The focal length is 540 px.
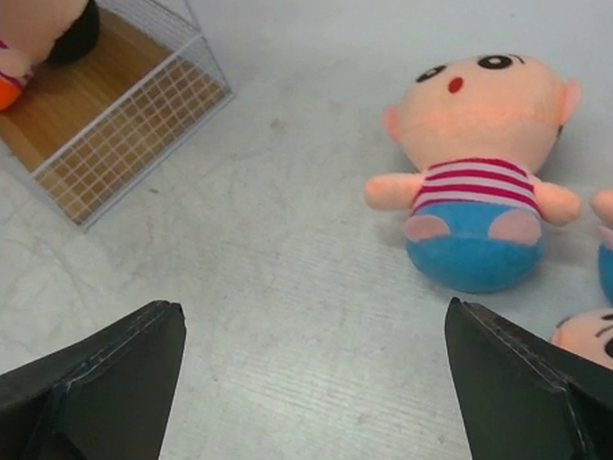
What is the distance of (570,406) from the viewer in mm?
78

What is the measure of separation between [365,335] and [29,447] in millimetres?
323

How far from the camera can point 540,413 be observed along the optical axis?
0.289ft

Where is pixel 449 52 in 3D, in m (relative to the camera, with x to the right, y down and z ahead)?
(0.132, -0.163, 0.490)

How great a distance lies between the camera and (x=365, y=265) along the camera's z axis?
1.340 ft

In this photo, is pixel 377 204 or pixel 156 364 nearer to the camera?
pixel 156 364

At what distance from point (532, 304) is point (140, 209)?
34.0 cm

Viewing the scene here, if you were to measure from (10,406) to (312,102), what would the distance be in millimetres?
455

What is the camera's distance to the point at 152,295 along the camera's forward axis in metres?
0.443

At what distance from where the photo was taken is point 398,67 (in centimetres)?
49.6

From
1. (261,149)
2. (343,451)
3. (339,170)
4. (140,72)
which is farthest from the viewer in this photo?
(140,72)

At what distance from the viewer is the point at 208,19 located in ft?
1.964

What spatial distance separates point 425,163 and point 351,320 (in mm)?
124

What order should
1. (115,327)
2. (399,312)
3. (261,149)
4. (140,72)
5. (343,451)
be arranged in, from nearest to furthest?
(115,327) → (343,451) → (399,312) → (261,149) → (140,72)

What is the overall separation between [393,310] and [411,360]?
0.039 m

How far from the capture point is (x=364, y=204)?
17.11 inches

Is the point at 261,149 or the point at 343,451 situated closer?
the point at 343,451

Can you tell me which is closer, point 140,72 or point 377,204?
point 377,204

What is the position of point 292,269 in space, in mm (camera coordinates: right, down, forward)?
(-11, 31, 422)

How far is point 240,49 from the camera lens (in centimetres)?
56.2

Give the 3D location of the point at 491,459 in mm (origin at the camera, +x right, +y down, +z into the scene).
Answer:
(40, 49, 112)

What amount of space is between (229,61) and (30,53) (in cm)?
20.3

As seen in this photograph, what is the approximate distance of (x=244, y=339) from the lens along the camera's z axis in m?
0.403
